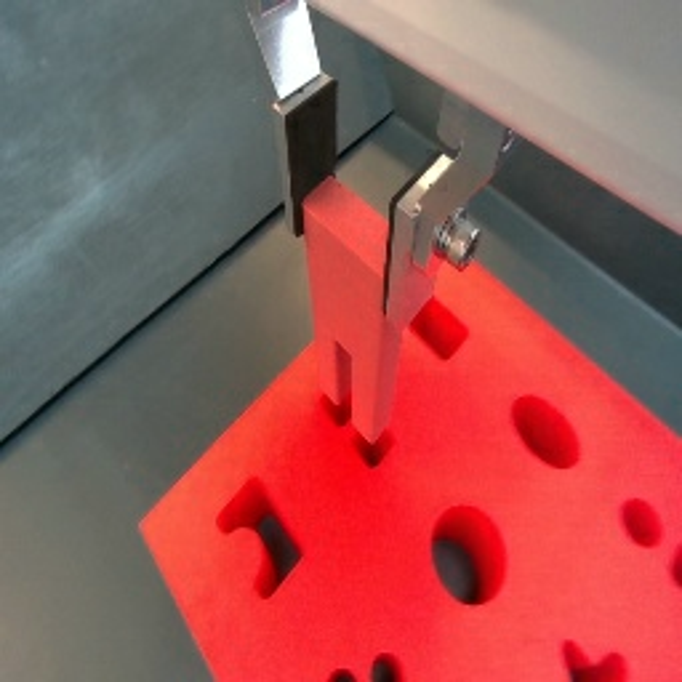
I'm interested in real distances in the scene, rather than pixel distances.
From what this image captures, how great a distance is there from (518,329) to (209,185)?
248mm

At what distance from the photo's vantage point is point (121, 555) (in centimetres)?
24.9

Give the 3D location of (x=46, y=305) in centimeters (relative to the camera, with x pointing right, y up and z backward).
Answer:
(-20.1, 1.9, -28.9)

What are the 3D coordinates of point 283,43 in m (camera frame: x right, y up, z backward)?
(-0.015, 0.065, -0.121)

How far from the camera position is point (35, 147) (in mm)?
288

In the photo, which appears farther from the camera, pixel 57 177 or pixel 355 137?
pixel 355 137

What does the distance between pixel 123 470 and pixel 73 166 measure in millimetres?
168

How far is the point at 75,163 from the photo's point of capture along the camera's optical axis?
11.75 inches

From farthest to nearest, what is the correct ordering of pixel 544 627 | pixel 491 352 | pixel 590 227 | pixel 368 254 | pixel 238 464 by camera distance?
pixel 590 227, pixel 491 352, pixel 238 464, pixel 544 627, pixel 368 254

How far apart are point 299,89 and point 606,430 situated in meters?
0.205

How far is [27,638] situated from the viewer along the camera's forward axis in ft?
0.763

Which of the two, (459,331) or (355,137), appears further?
(355,137)

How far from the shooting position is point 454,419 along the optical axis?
0.743ft

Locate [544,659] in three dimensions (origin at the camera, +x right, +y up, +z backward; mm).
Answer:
(91, -103, -178)

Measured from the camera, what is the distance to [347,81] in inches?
15.47

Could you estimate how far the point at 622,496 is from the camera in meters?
0.206

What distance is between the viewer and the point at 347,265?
0.141 meters

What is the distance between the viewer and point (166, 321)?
0.320 metres

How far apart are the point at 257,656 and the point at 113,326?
21.3 centimetres

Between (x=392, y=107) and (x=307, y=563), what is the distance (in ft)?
1.132

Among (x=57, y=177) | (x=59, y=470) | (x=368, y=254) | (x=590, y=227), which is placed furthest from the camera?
(x=590, y=227)

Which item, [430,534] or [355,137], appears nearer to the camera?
[430,534]

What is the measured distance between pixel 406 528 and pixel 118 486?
7.32 inches
